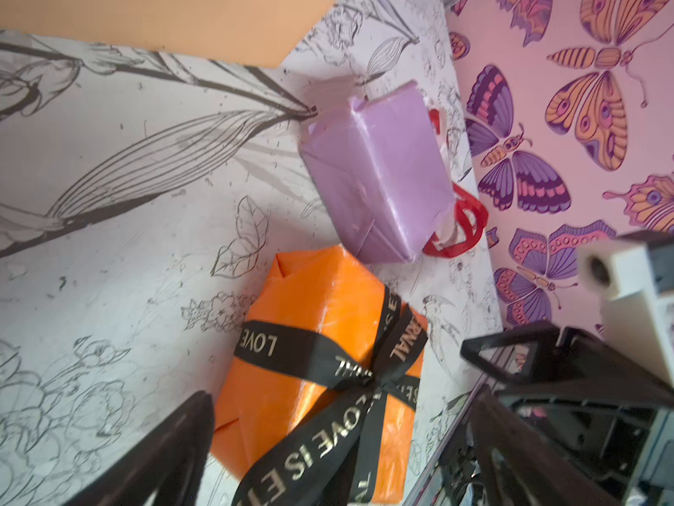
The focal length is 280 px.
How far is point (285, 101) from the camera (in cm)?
27.6
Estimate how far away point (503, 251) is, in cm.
65.8
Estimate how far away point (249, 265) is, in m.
0.229
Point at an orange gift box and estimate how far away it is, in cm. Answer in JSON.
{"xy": [292, 424], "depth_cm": 14.9}
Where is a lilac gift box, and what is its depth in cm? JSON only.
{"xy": [367, 150], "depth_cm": 23.4}
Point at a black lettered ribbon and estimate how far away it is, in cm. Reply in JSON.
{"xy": [317, 456], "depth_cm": 14.7}
